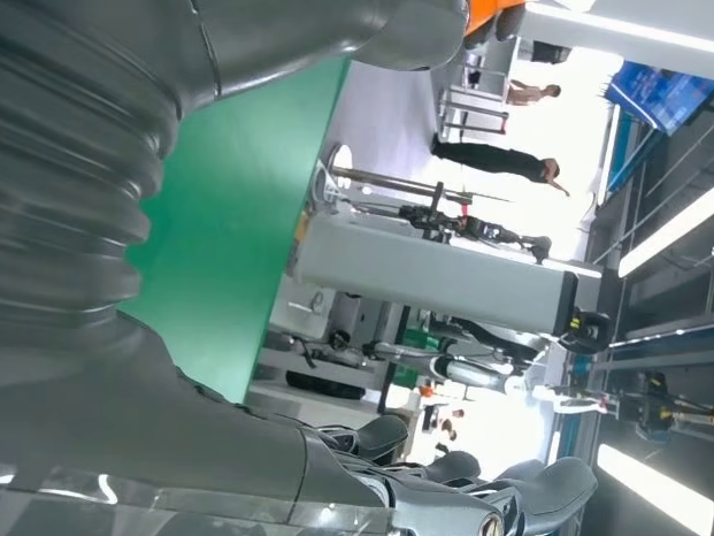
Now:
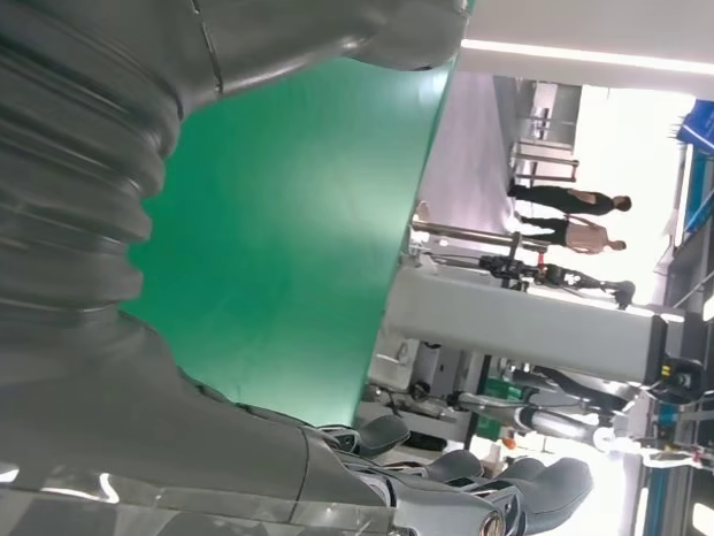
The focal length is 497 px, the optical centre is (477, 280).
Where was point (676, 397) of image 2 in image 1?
[584, 348]
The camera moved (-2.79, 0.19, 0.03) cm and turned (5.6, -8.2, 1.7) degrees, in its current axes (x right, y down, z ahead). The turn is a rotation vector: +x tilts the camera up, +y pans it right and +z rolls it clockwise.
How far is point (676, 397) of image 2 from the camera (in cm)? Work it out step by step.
Same point in image 1: (584, 348)
Lens distortion: small
With the camera's turn undone = (584, 348) rotated by (-5.6, 8.2, -1.7) degrees = (667, 398)
Shift in x = 667 - 676 = -9 px, too small to triangulate
Depth ~ 138.1 cm
